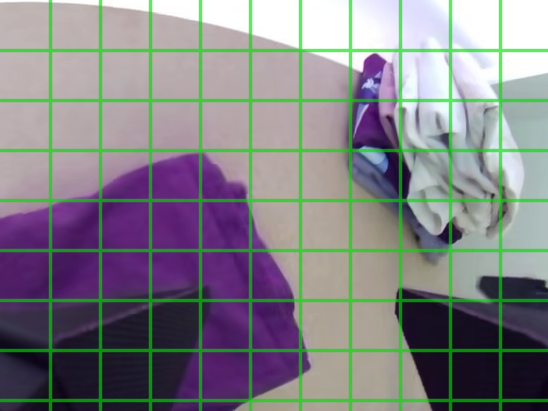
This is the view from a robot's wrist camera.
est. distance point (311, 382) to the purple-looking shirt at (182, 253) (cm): 22.5
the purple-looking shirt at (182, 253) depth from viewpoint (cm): 21.0
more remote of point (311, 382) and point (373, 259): point (373, 259)
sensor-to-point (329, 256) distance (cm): 36.4
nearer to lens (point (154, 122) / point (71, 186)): point (71, 186)
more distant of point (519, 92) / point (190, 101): point (519, 92)
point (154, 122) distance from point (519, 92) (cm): 134.6
